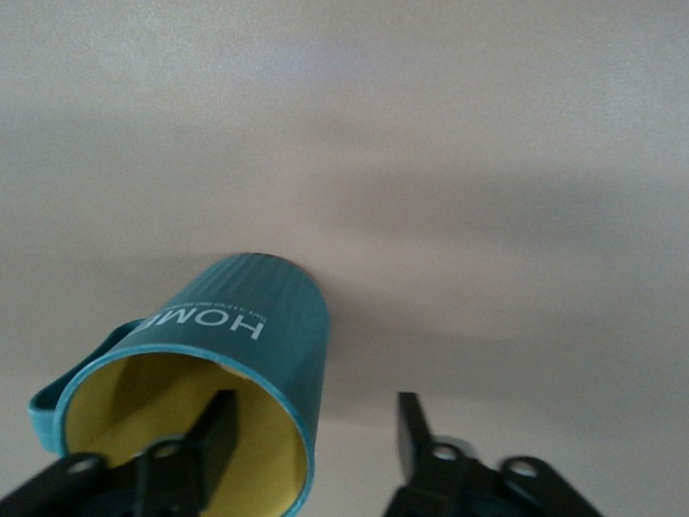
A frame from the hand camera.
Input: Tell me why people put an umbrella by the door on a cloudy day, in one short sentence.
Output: They want to remember to take it in case it rains.
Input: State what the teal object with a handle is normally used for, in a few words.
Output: Holding drinks
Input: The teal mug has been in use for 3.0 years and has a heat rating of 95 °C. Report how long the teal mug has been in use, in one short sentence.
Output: The teal mug has been in use for 3.0 years.
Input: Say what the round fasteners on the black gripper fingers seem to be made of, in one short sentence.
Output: They seem to be made of metal.
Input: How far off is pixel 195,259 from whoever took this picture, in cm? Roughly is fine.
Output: ~21 cm.
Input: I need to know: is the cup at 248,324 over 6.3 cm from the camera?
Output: Yes.
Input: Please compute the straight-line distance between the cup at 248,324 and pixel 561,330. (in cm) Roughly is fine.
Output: ~16 cm.
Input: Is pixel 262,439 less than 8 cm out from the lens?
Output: No.
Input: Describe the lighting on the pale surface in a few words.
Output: Dim, with soft shadows
